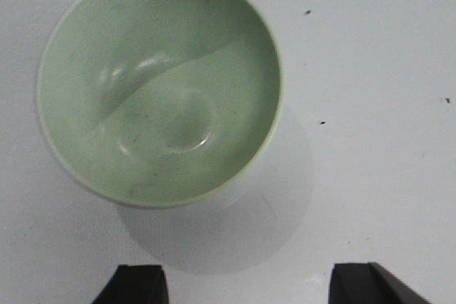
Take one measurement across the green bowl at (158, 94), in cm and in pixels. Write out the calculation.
Real span: about 13.1 cm
Edges: (38, 103), (279, 103)
Apparent span = 279 - 38 = 241 px
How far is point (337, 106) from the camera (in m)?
0.29
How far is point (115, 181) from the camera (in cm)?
24.4
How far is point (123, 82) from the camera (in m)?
0.27
